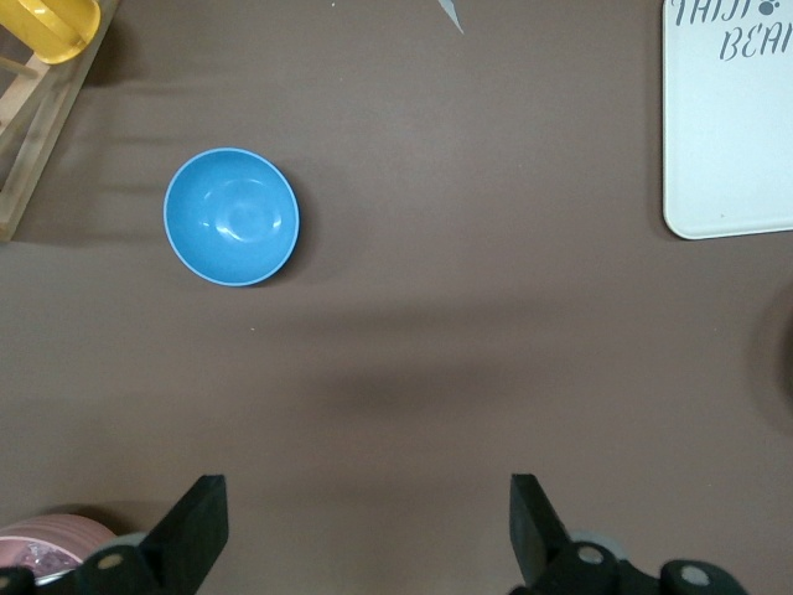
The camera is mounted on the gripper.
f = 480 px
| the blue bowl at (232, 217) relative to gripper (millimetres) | left by 170, up by 122 and forward by 360 |
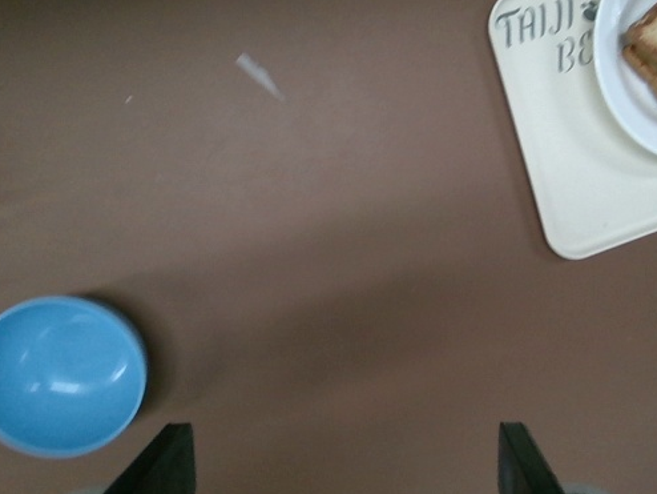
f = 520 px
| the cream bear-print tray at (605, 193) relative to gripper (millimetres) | right by 237, up by 76 and forward by 362 |
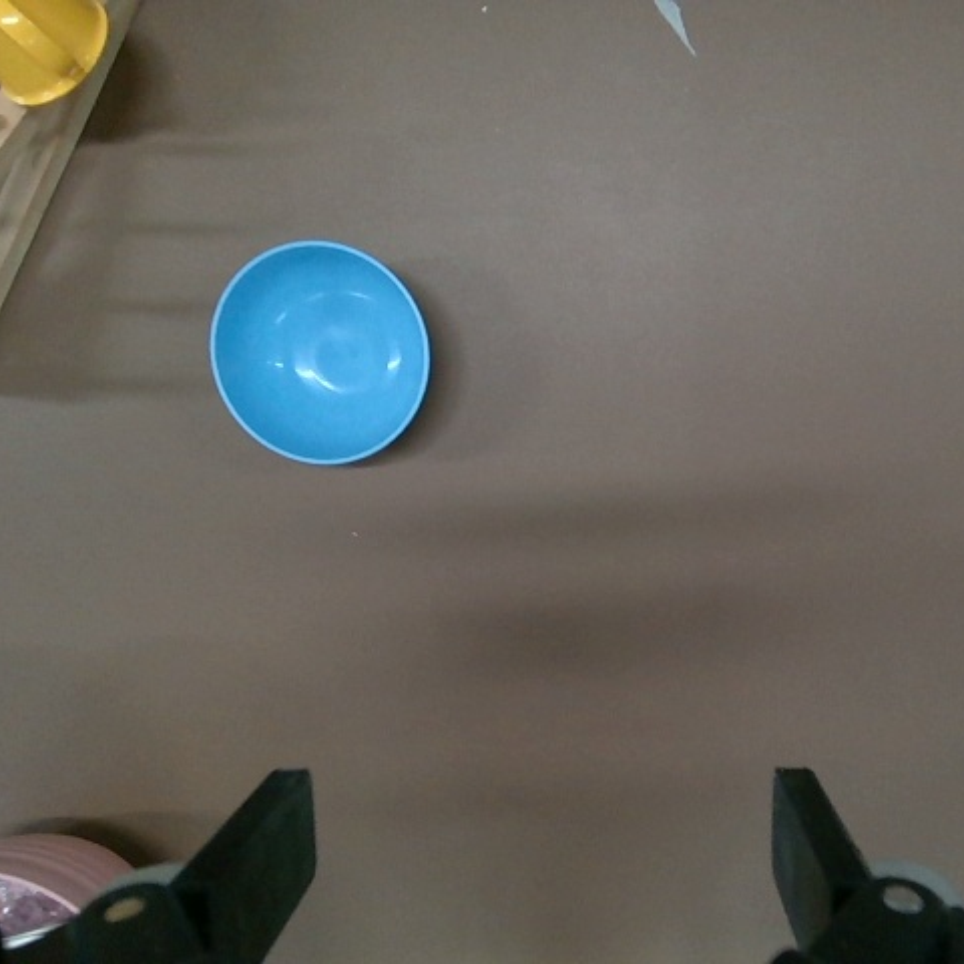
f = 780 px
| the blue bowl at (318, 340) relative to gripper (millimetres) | left by 172, up by 130 and forward by 359 |
